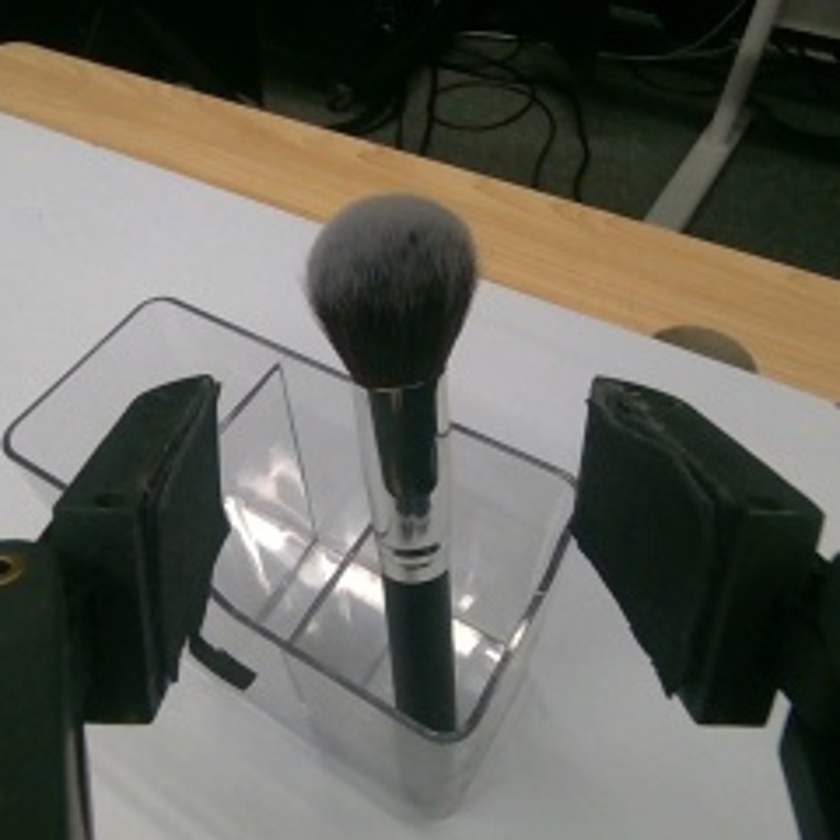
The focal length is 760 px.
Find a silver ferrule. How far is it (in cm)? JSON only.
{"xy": [400, 411], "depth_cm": 15.8}
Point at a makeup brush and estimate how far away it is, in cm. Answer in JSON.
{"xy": [390, 260], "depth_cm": 14.1}
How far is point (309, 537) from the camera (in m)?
0.269
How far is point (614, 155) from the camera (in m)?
1.592
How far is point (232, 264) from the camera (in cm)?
37.3
